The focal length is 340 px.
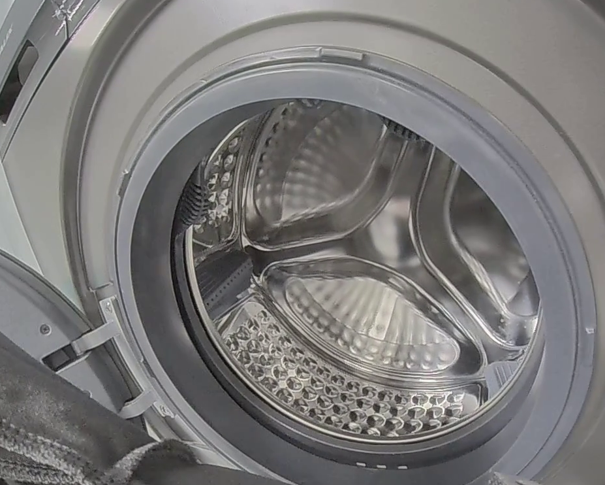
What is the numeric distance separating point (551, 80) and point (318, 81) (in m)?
0.10

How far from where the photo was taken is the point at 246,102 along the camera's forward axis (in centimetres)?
16.5

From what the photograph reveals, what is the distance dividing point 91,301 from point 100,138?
16.2 cm

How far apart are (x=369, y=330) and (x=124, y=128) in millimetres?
423

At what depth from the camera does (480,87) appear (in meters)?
0.12

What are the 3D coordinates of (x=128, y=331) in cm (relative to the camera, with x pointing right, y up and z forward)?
(-15.7, -7.5, 28.0)

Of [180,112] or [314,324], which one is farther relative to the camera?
[314,324]

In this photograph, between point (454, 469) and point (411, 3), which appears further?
point (454, 469)

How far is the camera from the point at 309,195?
512 mm

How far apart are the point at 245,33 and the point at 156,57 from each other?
0.07 metres

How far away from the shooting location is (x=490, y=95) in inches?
4.82

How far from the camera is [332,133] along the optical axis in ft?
1.59

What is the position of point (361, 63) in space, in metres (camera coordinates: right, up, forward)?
(0.024, 0.077, 0.138)

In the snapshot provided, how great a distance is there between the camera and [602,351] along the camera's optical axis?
4.57 inches

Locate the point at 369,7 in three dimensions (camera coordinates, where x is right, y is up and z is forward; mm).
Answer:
(27, 103, 134)

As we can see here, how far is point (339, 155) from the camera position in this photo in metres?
0.48

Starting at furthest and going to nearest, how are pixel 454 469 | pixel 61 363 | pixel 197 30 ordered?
pixel 61 363
pixel 454 469
pixel 197 30

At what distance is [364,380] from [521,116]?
0.46 m

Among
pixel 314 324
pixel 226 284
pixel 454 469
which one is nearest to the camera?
pixel 454 469

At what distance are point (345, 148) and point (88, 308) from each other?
37.5 cm

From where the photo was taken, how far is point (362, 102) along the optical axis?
0.465 ft

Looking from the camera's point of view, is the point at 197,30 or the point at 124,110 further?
the point at 124,110

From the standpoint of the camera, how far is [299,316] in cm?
56.1
